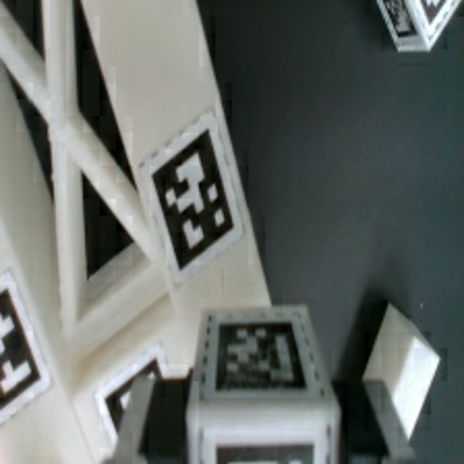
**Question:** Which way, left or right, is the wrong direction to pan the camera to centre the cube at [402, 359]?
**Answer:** left

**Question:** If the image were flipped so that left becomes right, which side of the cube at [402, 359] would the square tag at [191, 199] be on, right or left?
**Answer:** right

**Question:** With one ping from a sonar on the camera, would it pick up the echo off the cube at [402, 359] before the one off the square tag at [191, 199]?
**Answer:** no

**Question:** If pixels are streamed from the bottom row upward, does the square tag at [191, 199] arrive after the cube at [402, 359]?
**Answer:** yes

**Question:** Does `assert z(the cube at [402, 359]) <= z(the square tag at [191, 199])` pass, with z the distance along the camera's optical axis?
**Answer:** no

